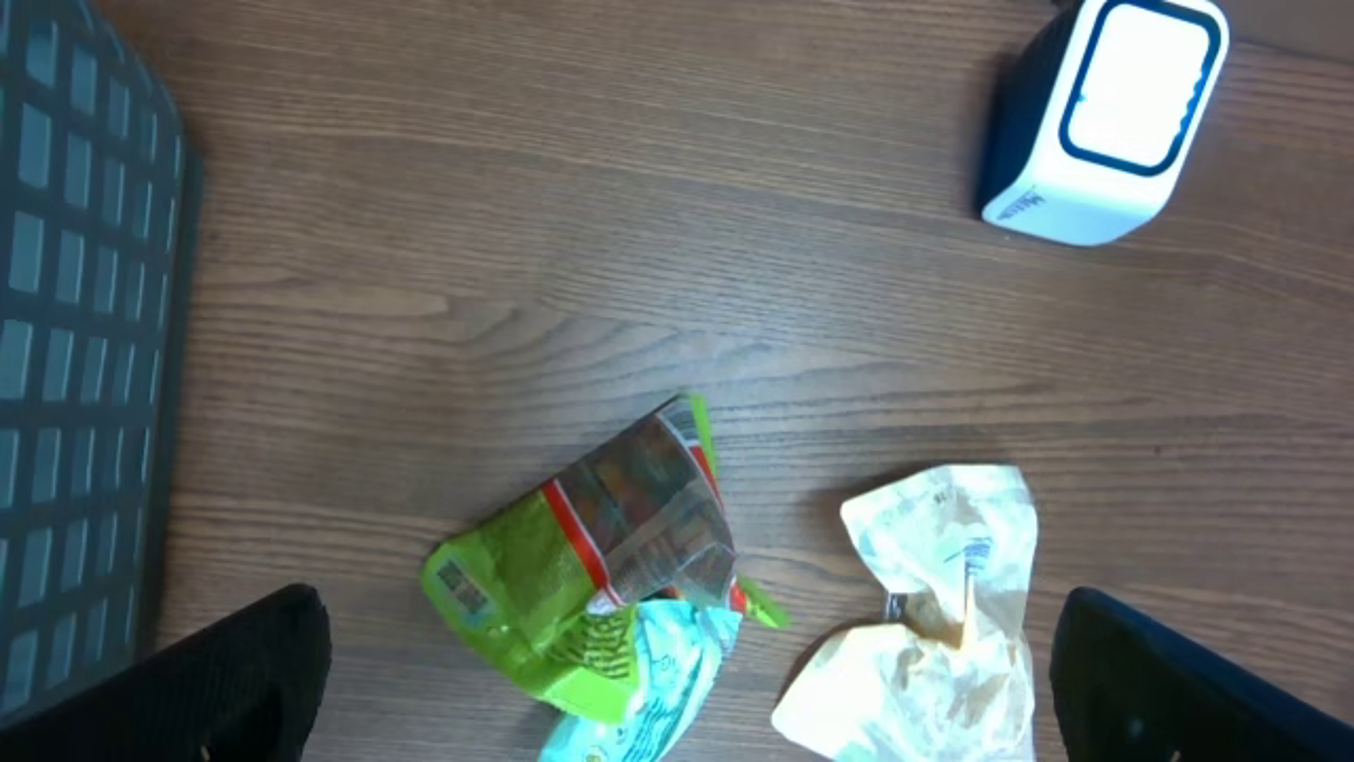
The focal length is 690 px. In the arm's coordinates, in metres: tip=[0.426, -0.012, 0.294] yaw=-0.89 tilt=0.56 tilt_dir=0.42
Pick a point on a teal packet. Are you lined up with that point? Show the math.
Teal packet: pixel (684, 633)
Going straight down, the gripper lands at: (595, 490)
Gap right in the image ≈ 0.044 m
Gap up in the image ≈ -0.069 m
Image right, in the arm's axes = (cos(yaw), sin(yaw)) = (cos(-0.89), sin(-0.89)) = (0.629, -0.777)
Image up, in the arm's axes = (-sin(yaw), cos(yaw)) = (0.777, 0.629)
Move = gap right × image right + gap up × image up = 0.044 × (0.629, -0.777) + (-0.069) × (0.777, 0.629) = (-0.026, -0.078) m
New position = tip + move = (0.426, -0.012) + (-0.026, -0.078) = (0.400, -0.090) m
Distance to move = √((-0.026)² + (-0.078)²) = 0.082 m
Lined up (within 0.02 m)? 0.082 ≥ 0.02, so no
